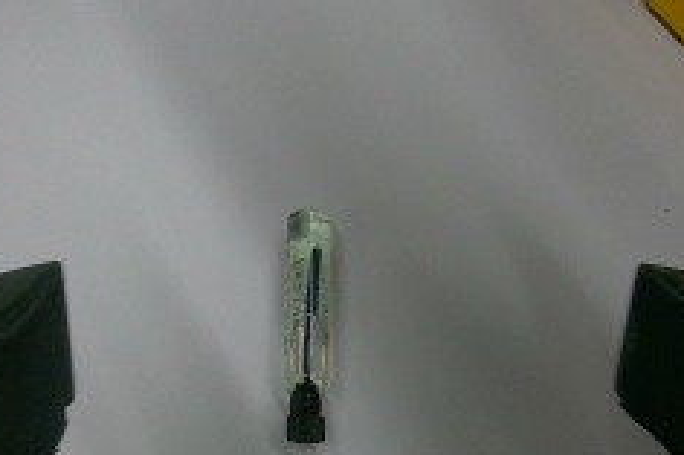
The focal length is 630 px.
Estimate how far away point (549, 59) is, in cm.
17.8
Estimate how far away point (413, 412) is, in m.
0.138
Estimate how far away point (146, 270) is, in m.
0.147
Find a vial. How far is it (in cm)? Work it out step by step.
Position in the image: (311, 230)
Edges: (308, 210), (308, 441)
Size in the image = 441 - 210 = 231 px
True size: about 5.5 cm
Depth = focal length * true size / size in the image = 630 * 5.5 / 231 = 15.0 cm
